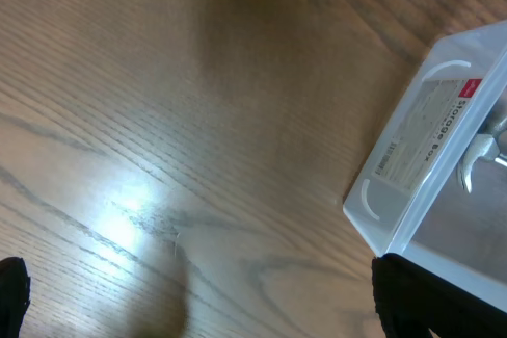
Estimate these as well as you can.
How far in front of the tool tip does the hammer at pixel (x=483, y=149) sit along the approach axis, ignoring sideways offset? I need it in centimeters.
17.2cm
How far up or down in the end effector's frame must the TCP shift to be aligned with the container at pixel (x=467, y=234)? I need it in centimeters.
12.7cm down
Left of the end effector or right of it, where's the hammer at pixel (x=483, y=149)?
right
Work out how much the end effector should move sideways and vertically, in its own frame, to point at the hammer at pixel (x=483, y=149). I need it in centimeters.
21.9cm to the right, then 4.4cm down
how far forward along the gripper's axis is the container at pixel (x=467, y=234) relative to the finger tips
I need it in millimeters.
167mm
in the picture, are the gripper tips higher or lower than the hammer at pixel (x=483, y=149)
lower
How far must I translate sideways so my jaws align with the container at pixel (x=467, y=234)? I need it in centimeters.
23.0cm to the right
